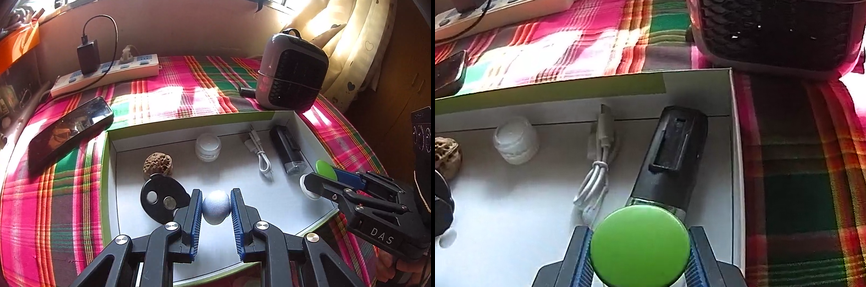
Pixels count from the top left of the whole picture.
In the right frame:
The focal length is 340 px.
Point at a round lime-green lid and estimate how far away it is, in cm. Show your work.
Pixel: (639, 250)
Edges: (590, 250), (689, 250)
Size in the image = 689 - 590 = 99 px
Real size ≈ 3.2 cm
Depth = focal length · real size / size in the image = 340 · 3.2 / 99 = 11.0 cm
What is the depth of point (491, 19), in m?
0.372
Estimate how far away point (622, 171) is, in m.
0.183
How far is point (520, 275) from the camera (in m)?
0.155
